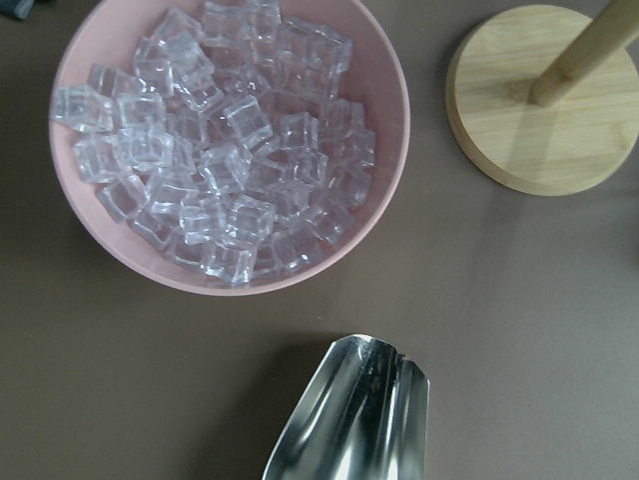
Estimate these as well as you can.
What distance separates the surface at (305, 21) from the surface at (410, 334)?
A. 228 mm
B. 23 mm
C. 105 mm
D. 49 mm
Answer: A.
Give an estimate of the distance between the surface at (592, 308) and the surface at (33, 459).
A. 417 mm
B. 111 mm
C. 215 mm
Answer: A.
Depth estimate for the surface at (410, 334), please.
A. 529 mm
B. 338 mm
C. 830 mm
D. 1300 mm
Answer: B.
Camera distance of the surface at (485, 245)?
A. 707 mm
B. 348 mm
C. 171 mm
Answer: B.
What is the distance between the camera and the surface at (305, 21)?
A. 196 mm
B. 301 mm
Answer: B.
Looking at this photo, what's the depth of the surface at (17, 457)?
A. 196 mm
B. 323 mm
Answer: B.
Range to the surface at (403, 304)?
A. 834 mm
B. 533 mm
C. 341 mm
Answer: C.
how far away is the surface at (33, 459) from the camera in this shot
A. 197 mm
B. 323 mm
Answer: B.
